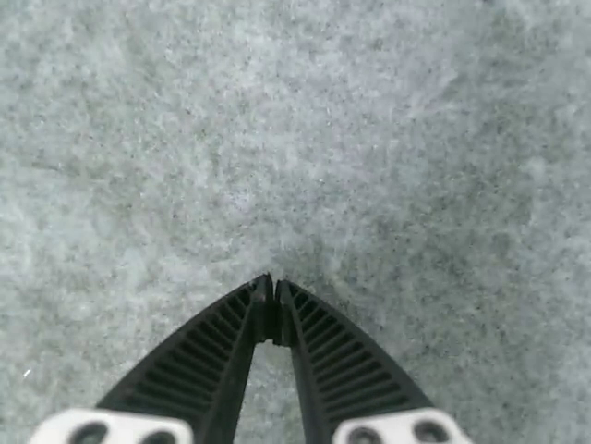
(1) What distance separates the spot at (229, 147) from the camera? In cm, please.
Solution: 14.5 cm
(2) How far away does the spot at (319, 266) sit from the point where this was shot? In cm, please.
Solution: 13.9 cm
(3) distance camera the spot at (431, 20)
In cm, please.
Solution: 14.6 cm
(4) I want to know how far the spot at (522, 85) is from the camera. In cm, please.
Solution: 14.3 cm
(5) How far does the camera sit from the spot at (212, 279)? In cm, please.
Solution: 13.9 cm
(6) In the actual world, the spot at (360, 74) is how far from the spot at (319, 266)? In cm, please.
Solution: 6.8 cm
